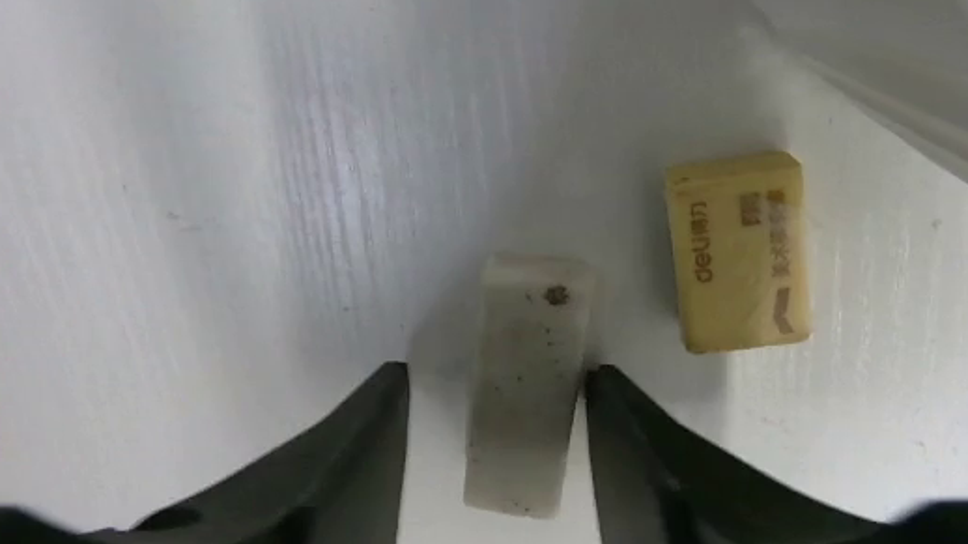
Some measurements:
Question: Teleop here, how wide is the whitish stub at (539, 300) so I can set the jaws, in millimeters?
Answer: 20 mm.

